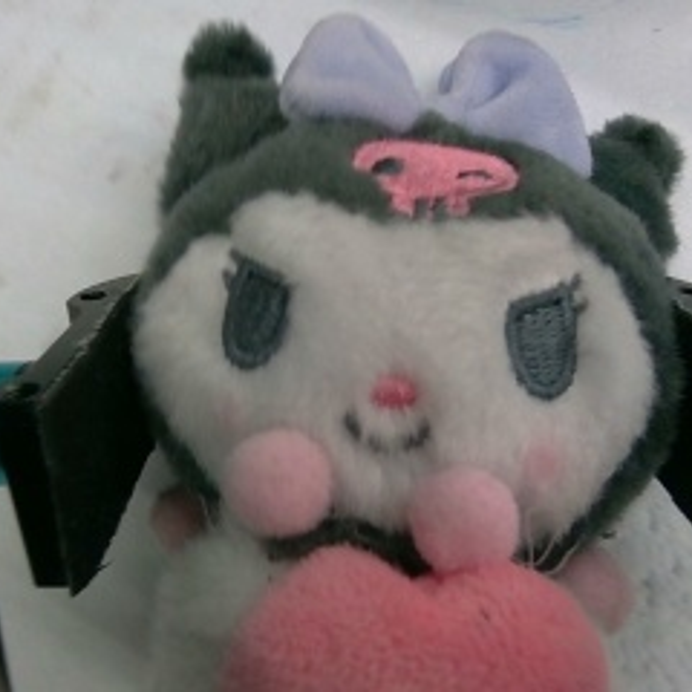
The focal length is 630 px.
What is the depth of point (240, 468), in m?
0.07
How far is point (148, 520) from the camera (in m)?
0.10
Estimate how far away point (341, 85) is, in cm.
9.1
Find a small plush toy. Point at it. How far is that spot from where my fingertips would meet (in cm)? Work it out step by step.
Where the fingertips would meet: at (382, 393), depth ~ 11.2 cm
Small plush toy: at (405, 324), depth ~ 6.8 cm
Forward = object depth - fingertip depth = 6.8 - 11.2 = -4.4 cm
Right of the fingertips ~ -0.1 cm
Down from the fingertips ~ -1.1 cm
Distance = sqrt(forward**2 + right**2 + down**2) = sqrt((-4.4)**2 + (-0.1)**2 + (-1.1)**2) = 4.5 cm
